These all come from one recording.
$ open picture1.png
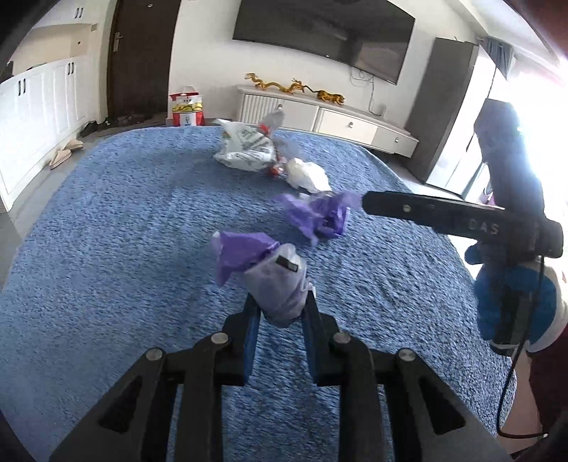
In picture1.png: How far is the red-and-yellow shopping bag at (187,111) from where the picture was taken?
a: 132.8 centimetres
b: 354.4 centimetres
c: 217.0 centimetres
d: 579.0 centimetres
a
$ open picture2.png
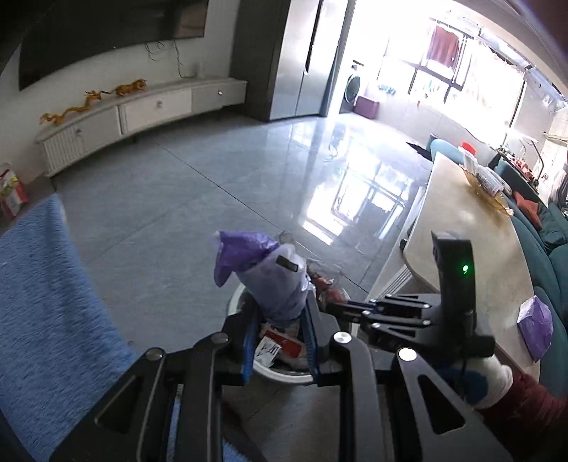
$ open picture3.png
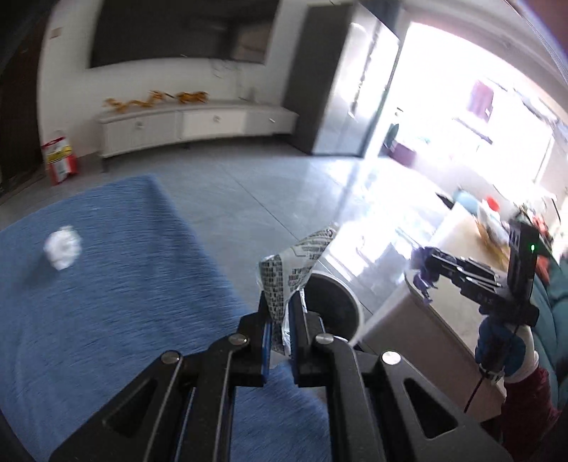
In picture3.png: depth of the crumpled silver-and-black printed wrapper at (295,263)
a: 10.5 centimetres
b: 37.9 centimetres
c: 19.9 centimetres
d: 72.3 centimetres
a
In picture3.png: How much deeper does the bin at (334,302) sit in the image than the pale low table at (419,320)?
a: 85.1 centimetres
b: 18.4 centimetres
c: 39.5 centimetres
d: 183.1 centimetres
b
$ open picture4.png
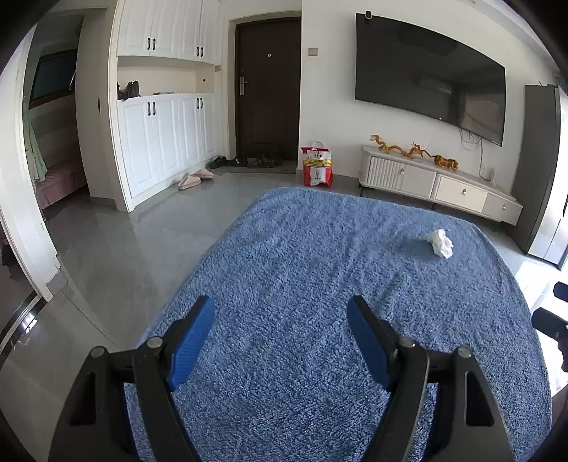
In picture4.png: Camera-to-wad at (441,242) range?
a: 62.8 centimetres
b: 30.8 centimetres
b
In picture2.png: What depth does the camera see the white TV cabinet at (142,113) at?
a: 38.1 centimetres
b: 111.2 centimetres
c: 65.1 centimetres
b
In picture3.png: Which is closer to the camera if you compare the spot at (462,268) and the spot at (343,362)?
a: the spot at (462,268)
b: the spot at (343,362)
b
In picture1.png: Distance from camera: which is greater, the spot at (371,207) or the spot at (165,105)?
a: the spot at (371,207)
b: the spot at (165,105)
b
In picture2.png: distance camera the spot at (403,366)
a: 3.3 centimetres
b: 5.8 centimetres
b
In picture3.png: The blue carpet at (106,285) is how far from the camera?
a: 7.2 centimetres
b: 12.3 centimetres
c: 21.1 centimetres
c
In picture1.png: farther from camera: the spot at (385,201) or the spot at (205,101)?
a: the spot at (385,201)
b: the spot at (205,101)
b
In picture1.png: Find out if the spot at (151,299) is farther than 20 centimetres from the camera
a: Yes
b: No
b
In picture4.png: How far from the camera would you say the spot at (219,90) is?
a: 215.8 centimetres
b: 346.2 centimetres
a
